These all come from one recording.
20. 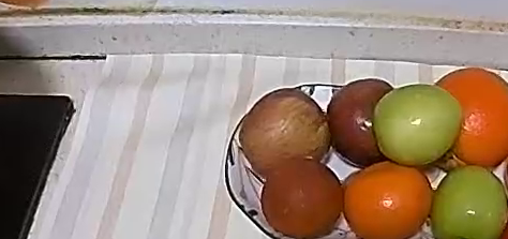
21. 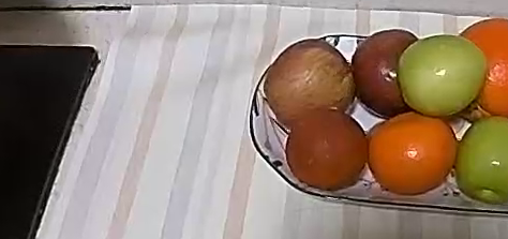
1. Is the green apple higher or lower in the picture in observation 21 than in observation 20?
higher
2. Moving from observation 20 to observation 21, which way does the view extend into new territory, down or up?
down
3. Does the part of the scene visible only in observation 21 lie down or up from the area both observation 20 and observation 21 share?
down
